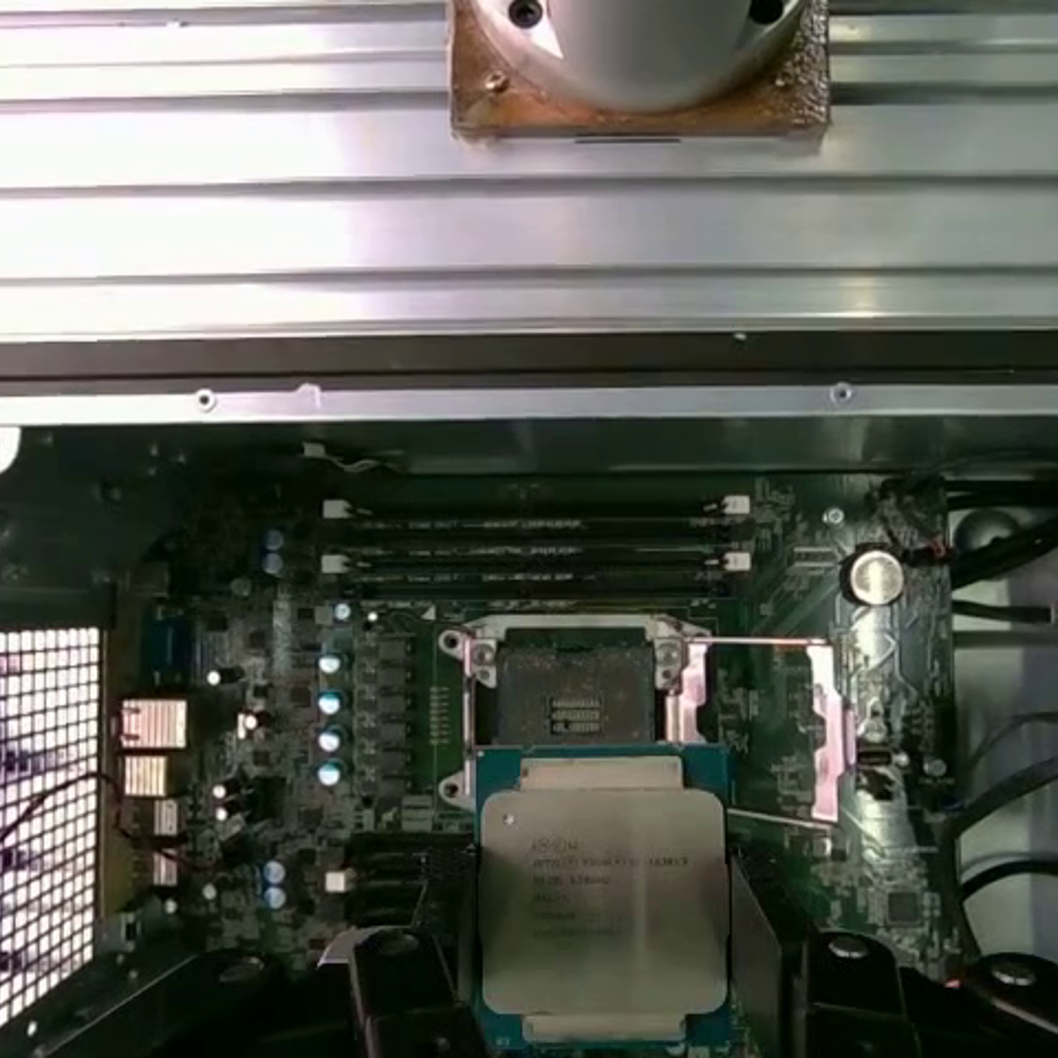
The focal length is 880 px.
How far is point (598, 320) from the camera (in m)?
0.36
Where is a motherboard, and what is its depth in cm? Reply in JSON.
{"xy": [366, 633], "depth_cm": 33.4}
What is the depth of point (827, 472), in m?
0.34
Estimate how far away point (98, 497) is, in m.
0.25
